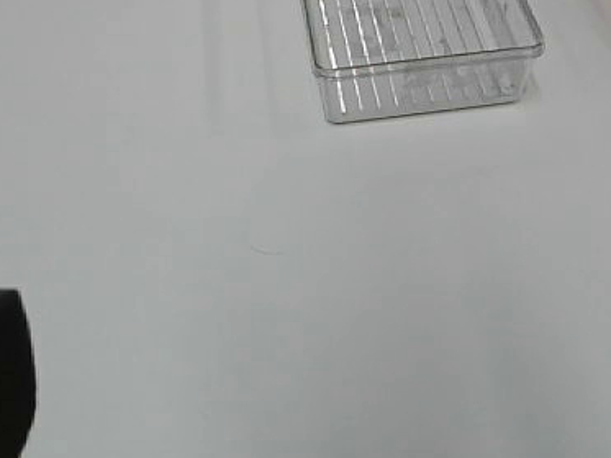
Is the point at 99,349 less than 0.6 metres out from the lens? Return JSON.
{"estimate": true}

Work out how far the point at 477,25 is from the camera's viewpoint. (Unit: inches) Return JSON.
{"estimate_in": 20.5}

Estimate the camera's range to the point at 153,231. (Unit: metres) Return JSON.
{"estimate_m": 0.438}

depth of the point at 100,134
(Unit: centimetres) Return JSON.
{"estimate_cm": 47.9}

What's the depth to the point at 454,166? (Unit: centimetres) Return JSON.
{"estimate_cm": 45.3}

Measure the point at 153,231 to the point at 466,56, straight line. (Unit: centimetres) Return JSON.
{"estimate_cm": 19.5}

